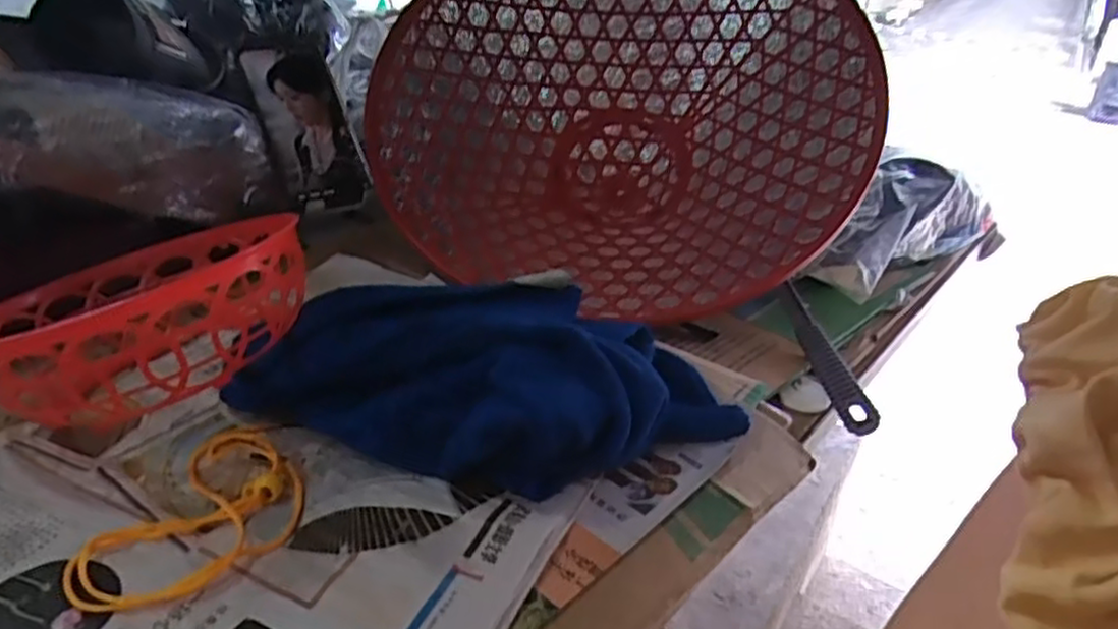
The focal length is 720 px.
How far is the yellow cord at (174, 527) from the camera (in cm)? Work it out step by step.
Edge pixels: (73, 608), (270, 443)
Actual size: about 11.9 cm
Size in the image = sqrt((270 - 73)^2 + (608 - 443)^2) = 257 px
Distance = focal length * actual size / size in the image = 720 * 11.9 / 257 = 33.3 cm
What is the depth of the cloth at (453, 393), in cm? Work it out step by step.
Edge pixels: (232, 409), (743, 409)
Actual size: about 29.1 cm
Size in the image = 743 - 232 = 511 px
Distance = focal length * actual size / size in the image = 720 * 29.1 / 511 = 41.0 cm
